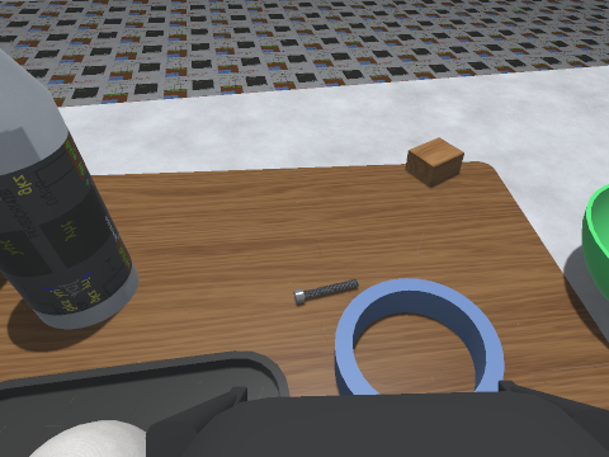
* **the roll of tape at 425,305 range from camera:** 0.268 m
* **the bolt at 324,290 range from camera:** 0.277 m
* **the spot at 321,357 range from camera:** 0.248 m
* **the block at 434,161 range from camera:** 0.368 m
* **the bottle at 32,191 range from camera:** 0.191 m
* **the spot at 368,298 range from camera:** 0.253 m
